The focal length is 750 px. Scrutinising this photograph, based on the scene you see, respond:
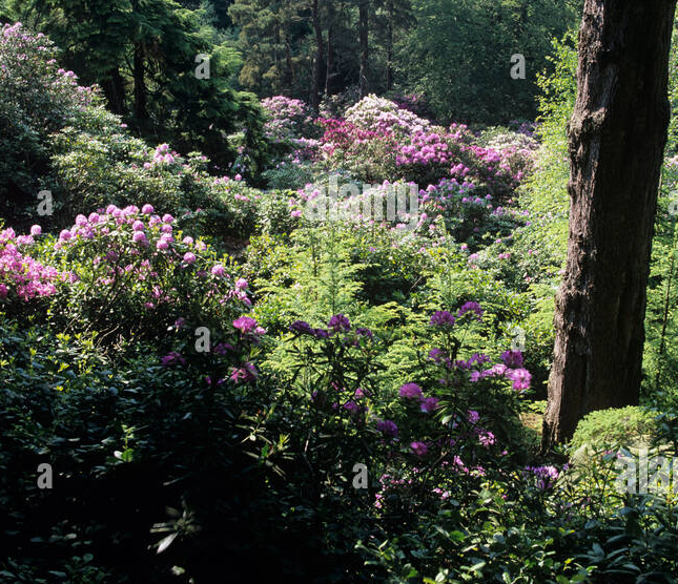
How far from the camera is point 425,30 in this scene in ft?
91.7

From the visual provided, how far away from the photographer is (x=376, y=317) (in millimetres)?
4826

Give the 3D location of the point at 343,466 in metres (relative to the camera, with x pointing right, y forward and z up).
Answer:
(0.02, 3.49, -0.80)

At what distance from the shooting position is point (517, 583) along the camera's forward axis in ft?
8.58

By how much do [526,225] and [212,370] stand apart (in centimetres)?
785

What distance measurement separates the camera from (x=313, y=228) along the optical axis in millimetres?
8650

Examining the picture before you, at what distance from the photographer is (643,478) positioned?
10.8 feet

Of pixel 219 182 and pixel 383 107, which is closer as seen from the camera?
pixel 219 182

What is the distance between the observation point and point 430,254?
8.74 metres

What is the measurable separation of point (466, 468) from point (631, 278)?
157 cm

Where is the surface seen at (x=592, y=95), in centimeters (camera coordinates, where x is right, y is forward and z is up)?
(145, 419, 113)

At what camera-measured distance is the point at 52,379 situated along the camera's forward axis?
4704mm

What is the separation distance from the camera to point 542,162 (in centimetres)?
948

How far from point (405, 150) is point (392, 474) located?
11.8 metres

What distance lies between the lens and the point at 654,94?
4.09 metres

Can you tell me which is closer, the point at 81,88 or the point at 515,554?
the point at 515,554

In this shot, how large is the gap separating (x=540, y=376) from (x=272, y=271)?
2.94 meters

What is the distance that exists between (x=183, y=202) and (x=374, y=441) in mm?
7010

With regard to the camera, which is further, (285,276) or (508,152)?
(508,152)

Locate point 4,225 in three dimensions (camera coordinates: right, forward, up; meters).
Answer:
(-3.92, 8.92, 0.80)

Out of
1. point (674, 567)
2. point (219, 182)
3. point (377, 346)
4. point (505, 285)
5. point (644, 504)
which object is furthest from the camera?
point (219, 182)

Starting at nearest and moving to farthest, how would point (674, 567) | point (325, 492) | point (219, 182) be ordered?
point (674, 567) < point (325, 492) < point (219, 182)

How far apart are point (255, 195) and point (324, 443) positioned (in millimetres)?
7724
